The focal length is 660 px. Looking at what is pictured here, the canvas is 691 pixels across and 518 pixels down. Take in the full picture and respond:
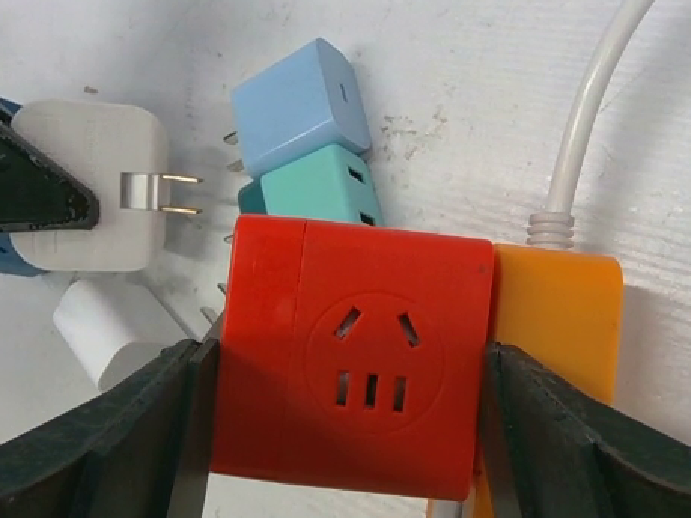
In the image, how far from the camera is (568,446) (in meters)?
0.085

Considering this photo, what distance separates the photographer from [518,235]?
21.3 cm

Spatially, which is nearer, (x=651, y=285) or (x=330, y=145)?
(x=651, y=285)

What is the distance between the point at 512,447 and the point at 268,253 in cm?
6.3

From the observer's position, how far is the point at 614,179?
200mm

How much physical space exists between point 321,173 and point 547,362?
0.111 meters

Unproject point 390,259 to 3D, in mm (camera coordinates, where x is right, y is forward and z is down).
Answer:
(10, 141, 0)

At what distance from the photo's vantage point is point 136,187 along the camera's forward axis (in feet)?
0.837

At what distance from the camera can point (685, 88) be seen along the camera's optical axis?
193 millimetres

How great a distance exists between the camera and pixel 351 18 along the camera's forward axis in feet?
0.867

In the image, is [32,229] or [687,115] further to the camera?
[32,229]

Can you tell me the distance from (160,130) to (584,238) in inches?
6.43

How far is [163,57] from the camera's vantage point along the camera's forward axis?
322 millimetres

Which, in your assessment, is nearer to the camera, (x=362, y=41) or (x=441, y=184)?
(x=441, y=184)

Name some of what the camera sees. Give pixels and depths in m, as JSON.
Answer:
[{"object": "red socket cube", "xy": [351, 357], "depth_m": 0.139}, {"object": "orange power strip", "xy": [560, 312], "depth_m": 0.147}, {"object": "white plug", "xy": [95, 185], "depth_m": 0.250}]

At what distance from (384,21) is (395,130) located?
46mm

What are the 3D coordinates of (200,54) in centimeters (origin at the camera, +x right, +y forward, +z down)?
(-6.7, 30.8, -9.5)

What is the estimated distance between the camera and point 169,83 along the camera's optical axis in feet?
1.037
